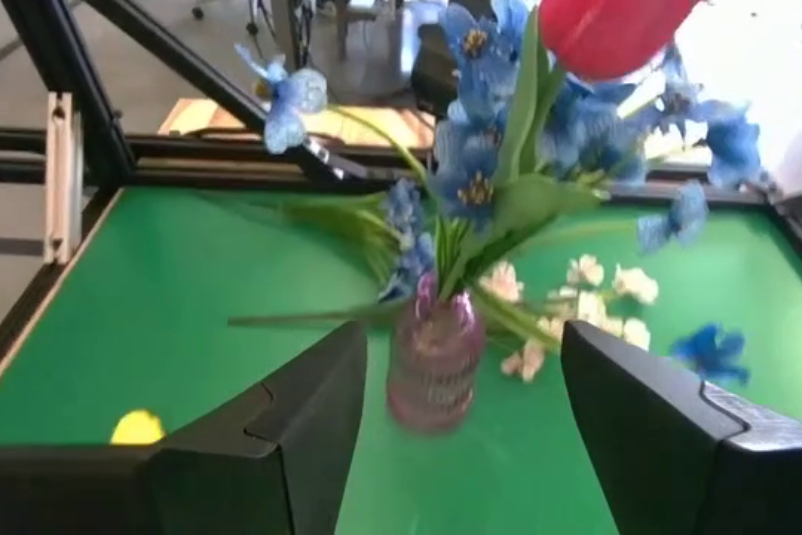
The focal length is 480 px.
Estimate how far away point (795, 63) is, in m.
2.922
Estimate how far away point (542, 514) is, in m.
0.316
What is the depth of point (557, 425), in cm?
35.9
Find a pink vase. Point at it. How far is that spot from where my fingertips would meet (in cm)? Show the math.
Where the fingertips would meet: at (478, 344), depth ~ 10.9 cm
Pink vase: at (438, 341), depth ~ 28.7 cm
Forward = object depth - fingertip depth = 28.7 - 10.9 = 17.8 cm
Right of the fingertips ~ -0.6 cm
Down from the fingertips ~ 2.8 cm
Straight-line distance = sqrt(forward**2 + right**2 + down**2) = sqrt(17.8**2 + (-0.6)**2 + 2.8**2) = 18.0 cm
